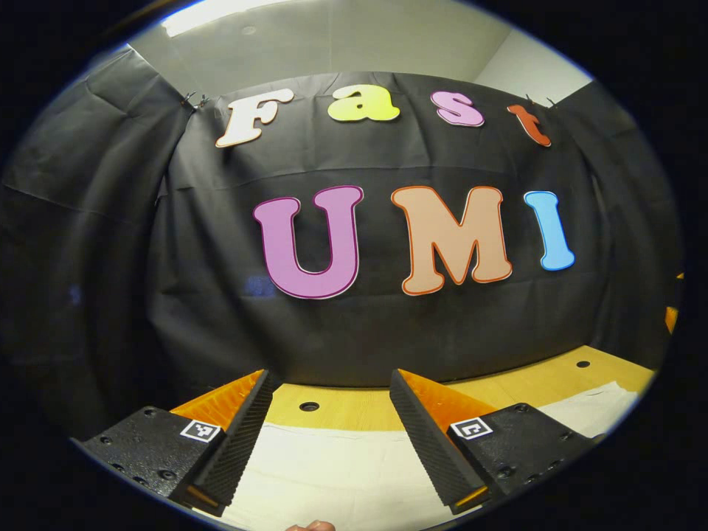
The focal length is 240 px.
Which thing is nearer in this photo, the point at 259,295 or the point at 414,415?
the point at 414,415

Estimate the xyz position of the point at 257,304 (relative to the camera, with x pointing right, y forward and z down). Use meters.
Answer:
(-0.264, 0.598, 0.120)

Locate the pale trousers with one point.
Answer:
(332, 472)

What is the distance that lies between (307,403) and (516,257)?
73.3 centimetres

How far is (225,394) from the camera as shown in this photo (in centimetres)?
9.2

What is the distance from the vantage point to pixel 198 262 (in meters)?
0.596

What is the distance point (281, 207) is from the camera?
58.6 centimetres

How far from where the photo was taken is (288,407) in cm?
50.6

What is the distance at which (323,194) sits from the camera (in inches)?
22.66

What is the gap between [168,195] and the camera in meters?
0.596

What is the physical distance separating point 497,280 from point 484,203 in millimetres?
237

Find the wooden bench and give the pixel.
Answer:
[554,383]

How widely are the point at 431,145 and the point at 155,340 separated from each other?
1138mm

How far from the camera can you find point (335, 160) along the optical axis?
581mm

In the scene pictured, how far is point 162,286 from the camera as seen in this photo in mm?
573

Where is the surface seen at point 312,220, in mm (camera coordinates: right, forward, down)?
(-105, 583, -132)

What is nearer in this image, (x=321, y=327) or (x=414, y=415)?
(x=414, y=415)

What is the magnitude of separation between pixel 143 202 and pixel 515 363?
52.53 inches
